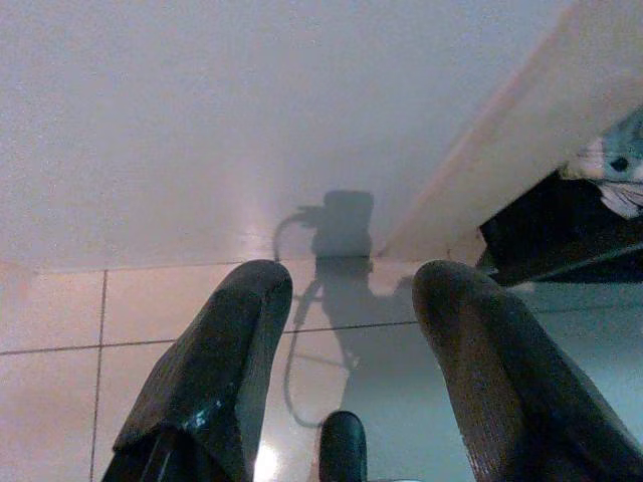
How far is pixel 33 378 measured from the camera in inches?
24.86

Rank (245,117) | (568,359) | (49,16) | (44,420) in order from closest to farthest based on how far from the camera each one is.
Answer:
1. (568,359)
2. (49,16)
3. (245,117)
4. (44,420)

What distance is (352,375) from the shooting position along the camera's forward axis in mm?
665

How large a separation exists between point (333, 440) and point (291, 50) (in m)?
0.588

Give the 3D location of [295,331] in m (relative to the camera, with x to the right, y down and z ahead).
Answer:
(-0.047, 0.150, 0.667)

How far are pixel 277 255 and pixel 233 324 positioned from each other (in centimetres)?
62.7

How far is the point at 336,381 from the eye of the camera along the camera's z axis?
0.660 m

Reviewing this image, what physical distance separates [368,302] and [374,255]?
80 millimetres

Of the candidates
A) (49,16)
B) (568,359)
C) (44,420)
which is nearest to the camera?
(568,359)

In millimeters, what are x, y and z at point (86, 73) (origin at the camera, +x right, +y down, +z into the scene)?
(-128, -90, 220)

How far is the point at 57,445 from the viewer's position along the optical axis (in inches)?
24.15

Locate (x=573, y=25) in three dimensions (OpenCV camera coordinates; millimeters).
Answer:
(126, -109, 207)

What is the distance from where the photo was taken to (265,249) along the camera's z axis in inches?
25.82

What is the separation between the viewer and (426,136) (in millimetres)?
308

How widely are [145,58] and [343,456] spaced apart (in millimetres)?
601

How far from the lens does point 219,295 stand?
7.5 centimetres

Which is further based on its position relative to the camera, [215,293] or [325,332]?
[325,332]

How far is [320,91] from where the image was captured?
0.248 m

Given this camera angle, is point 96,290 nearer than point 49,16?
No

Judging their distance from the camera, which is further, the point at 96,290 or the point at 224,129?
the point at 96,290

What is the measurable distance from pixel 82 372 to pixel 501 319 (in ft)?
2.391

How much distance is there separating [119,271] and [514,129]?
2.059 feet

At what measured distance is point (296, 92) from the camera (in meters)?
0.247
